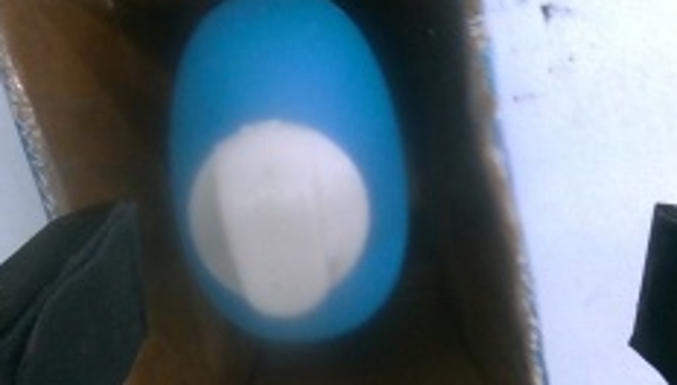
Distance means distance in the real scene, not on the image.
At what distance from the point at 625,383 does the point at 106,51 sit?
0.290 metres

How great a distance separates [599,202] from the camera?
0.310 meters

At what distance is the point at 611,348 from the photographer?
32.1cm

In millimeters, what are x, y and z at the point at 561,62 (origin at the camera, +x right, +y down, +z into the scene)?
(105, -61, 301)

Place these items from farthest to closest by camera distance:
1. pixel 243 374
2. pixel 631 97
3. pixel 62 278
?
pixel 631 97
pixel 243 374
pixel 62 278

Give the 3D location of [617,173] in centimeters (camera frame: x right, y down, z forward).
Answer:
(13.5, -0.9, 30.8)

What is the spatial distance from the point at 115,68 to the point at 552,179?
0.210 metres

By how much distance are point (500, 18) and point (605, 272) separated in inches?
5.30

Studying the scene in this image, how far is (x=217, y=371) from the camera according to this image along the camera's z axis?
0.710 ft

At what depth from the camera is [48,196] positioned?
0.142 metres

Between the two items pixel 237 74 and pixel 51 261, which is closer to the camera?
pixel 51 261

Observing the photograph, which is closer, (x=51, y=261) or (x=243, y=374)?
(x=51, y=261)

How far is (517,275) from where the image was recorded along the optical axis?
0.463ft

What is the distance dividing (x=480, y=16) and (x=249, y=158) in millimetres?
59

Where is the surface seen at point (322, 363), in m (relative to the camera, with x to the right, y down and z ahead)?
(-0.006, 0.067, 0.249)

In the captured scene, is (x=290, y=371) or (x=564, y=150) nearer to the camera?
(x=290, y=371)

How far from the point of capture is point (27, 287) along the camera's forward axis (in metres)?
0.071

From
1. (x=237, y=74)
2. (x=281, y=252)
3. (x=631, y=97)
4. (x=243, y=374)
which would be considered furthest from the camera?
(x=631, y=97)

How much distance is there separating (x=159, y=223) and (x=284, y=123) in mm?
96

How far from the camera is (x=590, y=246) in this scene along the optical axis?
31.3cm

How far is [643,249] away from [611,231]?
0.019 metres

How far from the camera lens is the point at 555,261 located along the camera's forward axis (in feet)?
1.028

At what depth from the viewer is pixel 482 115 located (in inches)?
5.43
